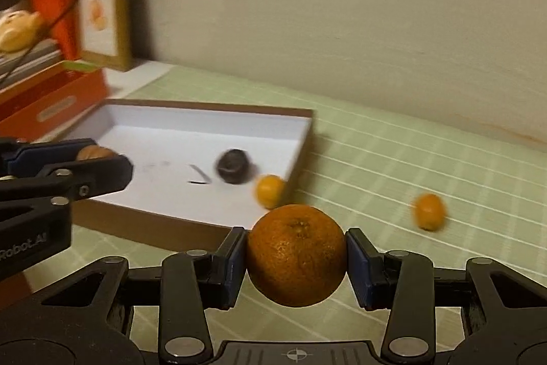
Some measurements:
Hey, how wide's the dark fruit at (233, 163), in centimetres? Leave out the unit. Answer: 3.7
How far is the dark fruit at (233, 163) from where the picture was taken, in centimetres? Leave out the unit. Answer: 41.3
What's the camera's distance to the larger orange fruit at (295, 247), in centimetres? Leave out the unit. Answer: 12.0
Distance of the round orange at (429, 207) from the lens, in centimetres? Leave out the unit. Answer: 33.7
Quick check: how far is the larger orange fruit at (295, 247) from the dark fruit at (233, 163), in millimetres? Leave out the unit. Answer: 301
